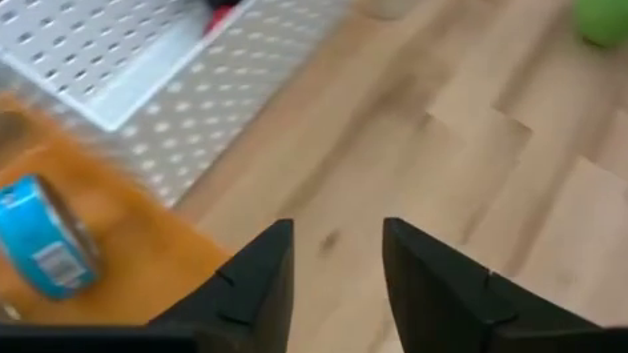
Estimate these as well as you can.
How far into the scene is the orange tray at <125, 227>, counting from the camera, in cm?
33.7
Is the surface at <151, 84> more distant from the camera than 20 cm? True or false?
true
how far the orange tray at <125, 227> from the surface at <151, 84>
In cm, please.
13.9
how far the surface at <104, 141> from the surface at <325, 149>
In cm, please.
18.2
